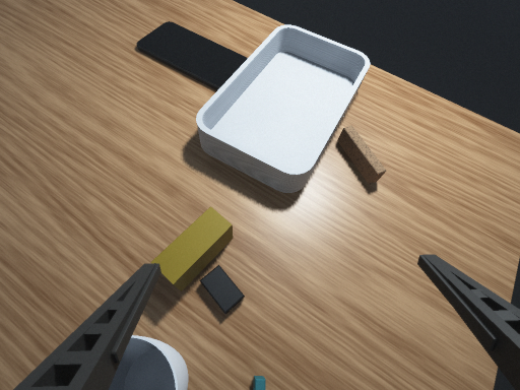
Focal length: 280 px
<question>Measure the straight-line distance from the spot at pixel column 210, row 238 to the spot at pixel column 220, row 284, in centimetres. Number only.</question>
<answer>4</answer>
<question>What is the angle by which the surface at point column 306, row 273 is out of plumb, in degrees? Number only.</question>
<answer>90</answer>
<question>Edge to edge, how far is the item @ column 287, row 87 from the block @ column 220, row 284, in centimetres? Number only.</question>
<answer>10</answer>
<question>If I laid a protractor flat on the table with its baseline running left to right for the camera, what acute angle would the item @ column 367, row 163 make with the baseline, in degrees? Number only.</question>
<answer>65</answer>
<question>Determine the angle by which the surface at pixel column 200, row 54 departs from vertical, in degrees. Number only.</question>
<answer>90</answer>
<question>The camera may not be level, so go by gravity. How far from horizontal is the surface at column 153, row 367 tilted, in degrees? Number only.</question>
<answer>0</answer>
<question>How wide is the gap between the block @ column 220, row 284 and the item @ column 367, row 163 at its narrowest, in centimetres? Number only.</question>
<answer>19</answer>
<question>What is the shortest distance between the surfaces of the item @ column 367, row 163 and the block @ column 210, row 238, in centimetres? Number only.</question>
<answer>17</answer>
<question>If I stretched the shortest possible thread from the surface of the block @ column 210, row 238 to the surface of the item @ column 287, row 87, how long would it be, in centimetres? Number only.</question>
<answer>7</answer>
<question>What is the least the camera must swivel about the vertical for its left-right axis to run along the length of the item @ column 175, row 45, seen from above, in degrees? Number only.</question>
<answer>32</answer>
